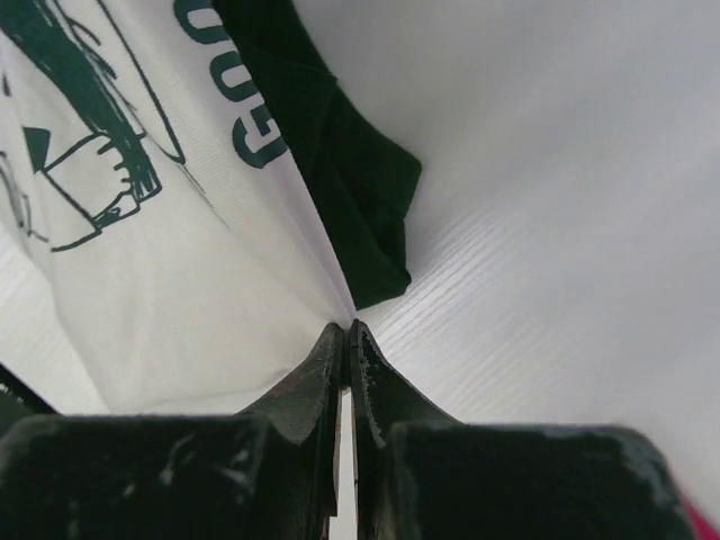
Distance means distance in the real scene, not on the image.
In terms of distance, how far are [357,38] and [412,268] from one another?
115 millimetres

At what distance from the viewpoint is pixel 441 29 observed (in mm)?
201

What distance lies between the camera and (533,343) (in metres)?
0.239

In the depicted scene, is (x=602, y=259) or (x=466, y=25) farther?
(x=602, y=259)

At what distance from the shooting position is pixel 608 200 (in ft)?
0.703

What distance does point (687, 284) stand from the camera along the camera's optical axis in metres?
0.222

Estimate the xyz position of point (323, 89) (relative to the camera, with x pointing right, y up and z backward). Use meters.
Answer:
(-0.018, 0.088, -0.211)

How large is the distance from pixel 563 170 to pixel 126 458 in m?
0.224

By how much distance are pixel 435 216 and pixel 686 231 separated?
0.403 ft

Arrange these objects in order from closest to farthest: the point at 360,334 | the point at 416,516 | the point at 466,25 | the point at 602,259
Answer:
1. the point at 416,516
2. the point at 360,334
3. the point at 466,25
4. the point at 602,259

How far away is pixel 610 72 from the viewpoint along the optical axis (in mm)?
199

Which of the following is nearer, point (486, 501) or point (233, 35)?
point (486, 501)

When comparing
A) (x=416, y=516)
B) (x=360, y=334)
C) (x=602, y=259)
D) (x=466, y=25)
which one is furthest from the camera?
(x=602, y=259)

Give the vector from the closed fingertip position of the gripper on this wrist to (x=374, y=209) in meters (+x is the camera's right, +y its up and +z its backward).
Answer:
(0.011, 0.052, -0.075)

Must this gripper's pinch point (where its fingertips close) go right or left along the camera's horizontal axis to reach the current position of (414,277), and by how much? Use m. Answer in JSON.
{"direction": "right", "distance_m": 0.033}

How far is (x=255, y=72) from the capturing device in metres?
0.211

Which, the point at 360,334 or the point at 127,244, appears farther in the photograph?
the point at 127,244

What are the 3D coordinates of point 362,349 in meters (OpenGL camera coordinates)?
(0.001, -0.020, -0.118)

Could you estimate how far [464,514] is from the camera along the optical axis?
30 millimetres

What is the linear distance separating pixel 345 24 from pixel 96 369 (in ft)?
0.754

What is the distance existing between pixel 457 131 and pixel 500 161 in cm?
2.6

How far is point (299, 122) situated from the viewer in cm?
21.4

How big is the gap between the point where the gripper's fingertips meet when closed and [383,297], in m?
0.089

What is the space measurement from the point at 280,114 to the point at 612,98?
15.6 centimetres

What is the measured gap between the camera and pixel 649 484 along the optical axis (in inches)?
1.23

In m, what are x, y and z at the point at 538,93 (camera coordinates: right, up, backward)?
(0.083, 0.084, -0.204)

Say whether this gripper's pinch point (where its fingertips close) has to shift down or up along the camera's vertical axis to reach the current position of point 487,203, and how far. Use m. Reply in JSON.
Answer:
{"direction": "up", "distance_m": 0.056}
